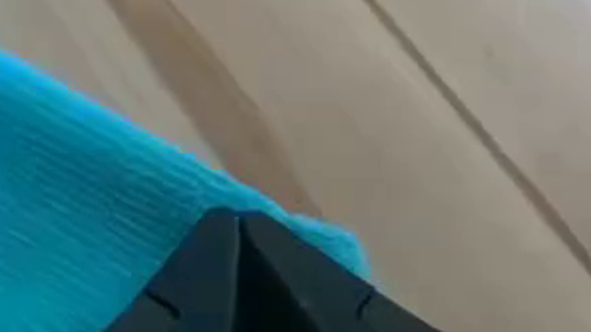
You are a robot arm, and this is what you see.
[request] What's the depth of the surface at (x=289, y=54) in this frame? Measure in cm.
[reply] 13.1 centimeters
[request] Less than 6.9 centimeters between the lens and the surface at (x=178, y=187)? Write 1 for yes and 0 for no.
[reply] 0
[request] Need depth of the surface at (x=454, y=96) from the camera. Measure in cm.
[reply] 13.4 centimeters
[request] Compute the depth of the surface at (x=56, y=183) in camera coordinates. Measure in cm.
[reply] 11.2 centimeters
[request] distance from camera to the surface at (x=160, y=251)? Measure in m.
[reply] 0.113 meters
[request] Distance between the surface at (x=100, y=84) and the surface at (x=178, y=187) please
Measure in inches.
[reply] 1.1 inches
